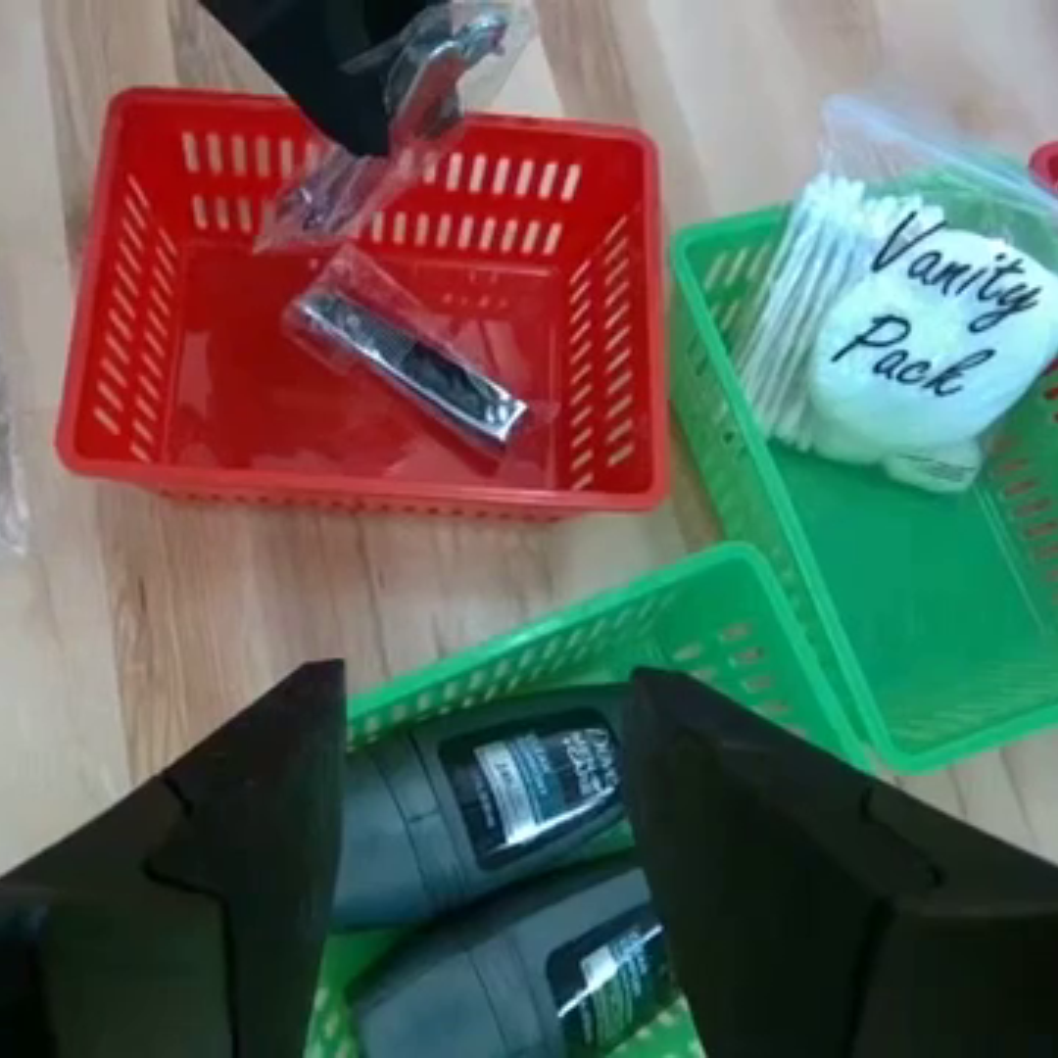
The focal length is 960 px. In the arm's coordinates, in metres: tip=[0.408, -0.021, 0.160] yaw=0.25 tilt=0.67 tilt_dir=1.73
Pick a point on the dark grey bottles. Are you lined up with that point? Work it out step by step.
Dark grey bottles: pixel (489, 833)
Spot straight below the gripper: (404, 771)
Offset right in the picture: about 0.020 m
Offset up in the picture: about -0.014 m
Picture right, in the arm's axes = (cos(yaw), sin(yaw)) = (cos(0.25), sin(0.25)) = (0.969, 0.247)
Picture up, in the arm's axes = (-sin(yaw), cos(yaw)) = (-0.247, 0.969)
Move = offset right * picture right + offset up * picture up = 0.020 * (0.969, 0.247) + (-0.014) * (-0.247, 0.969) = (0.023, -0.009) m
New position = tip + move = (0.408, -0.021) + (0.023, -0.009) = (0.431, -0.030) m
Distance to move = sqrt(0.023^2 + (-0.009)^2) = 0.025 m
Lined up (within 0.02 m)? 0.025 >= 0.02, so no
